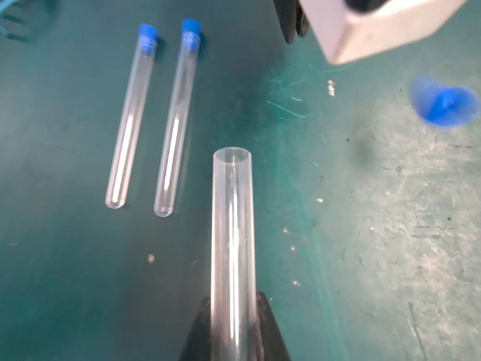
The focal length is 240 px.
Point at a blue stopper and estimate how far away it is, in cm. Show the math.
Position in the image: (448, 106)
Endpoints: (439, 125), (449, 87)
Size in the image = √((449 - 439)² + (125 - 87)²) = 39 px
True size ≈ 2.5 cm
Distance = focal length · true size / size in the image = 240 · 2.5 / 39 = 15.4 cm
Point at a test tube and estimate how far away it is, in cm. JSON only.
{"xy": [144, 55], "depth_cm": 22.5}
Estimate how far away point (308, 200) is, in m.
0.168
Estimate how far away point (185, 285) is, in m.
0.182
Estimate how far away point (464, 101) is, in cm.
15.3
